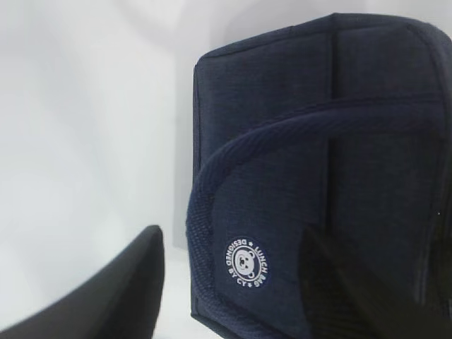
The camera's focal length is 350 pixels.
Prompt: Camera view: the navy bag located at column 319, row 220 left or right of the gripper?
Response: right

